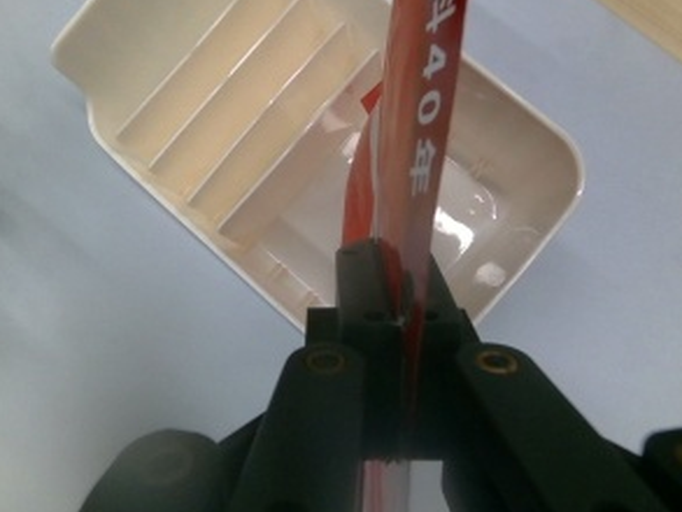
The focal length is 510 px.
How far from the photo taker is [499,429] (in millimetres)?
60

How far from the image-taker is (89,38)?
25.0 centimetres

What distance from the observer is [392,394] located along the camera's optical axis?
0.084 metres

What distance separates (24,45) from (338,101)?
237mm

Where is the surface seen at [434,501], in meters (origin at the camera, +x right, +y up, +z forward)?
(0.054, -0.144, 0.297)

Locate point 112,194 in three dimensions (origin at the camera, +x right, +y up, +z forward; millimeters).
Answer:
(-149, 40, 327)

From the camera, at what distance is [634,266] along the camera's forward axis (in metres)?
0.306

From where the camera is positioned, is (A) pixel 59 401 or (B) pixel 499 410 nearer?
(B) pixel 499 410

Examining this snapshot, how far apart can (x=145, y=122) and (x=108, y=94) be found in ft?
0.097

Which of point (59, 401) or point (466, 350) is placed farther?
point (59, 401)

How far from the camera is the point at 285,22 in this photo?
26.5cm

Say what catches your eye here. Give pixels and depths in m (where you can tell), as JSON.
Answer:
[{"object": "bag", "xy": [422, 124]}, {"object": "tray", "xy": [194, 112], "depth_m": 0.282}]

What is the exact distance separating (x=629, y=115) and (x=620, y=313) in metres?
0.124

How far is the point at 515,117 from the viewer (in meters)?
0.234

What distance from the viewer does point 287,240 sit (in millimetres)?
313

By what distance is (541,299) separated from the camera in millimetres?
306

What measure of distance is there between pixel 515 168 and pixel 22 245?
314mm

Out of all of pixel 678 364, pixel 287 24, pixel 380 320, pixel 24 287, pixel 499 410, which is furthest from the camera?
pixel 24 287
